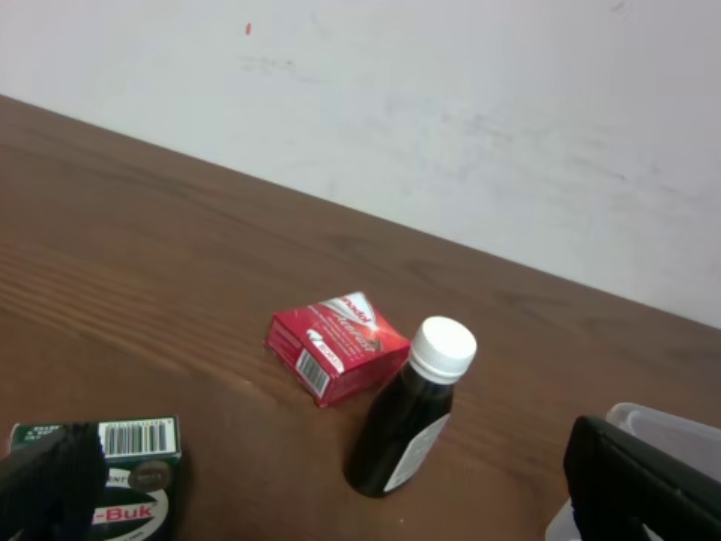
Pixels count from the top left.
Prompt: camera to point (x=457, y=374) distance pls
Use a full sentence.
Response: Point (x=457, y=374) lies at roughly 25.1 centimetres from the camera.

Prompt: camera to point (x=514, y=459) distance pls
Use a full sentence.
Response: Point (x=514, y=459) lies at roughly 35.0 centimetres from the camera.

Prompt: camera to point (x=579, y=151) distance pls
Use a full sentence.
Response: Point (x=579, y=151) lies at roughly 57.5 centimetres from the camera.

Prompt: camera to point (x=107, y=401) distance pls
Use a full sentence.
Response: Point (x=107, y=401) lies at roughly 28.2 centimetres from the camera.

